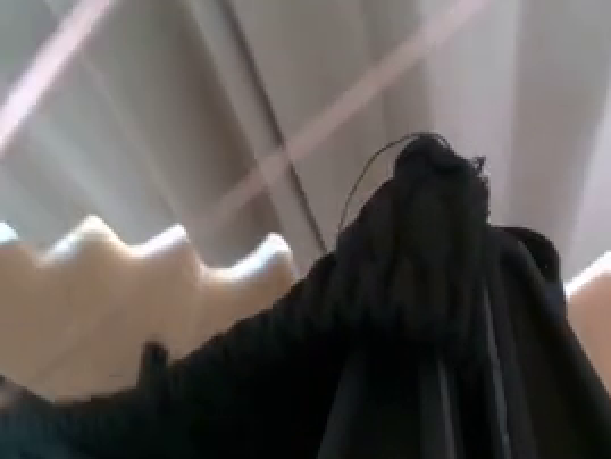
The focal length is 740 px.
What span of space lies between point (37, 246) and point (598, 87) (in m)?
1.091

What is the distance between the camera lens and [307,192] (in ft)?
3.525

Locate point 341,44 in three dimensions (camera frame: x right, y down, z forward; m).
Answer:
(0.046, -0.212, 0.862)

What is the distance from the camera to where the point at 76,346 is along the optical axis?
4.680ft

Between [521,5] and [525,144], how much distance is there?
259mm

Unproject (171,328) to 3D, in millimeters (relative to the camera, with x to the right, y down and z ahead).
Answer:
(-243, 185, 1406)

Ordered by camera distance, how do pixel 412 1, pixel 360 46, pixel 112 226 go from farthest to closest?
pixel 112 226 → pixel 360 46 → pixel 412 1

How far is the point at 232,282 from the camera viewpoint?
4.662ft

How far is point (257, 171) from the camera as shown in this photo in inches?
40.40

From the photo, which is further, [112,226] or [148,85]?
[112,226]

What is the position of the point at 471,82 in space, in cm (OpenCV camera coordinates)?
(20.2, -17.6, 87.9)

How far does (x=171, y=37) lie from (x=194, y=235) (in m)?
0.430

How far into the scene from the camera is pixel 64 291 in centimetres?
148.7

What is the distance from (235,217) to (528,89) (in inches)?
21.32

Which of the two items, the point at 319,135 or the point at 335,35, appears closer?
the point at 335,35

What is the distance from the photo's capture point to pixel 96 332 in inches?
56.34

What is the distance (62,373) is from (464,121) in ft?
2.944

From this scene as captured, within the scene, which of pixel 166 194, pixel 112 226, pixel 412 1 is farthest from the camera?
pixel 112 226

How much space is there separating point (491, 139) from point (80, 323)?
0.870 m

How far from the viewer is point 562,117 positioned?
2.952 feet

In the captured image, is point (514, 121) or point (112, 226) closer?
point (514, 121)

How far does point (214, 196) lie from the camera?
118.4 cm

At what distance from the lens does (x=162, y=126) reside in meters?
1.022
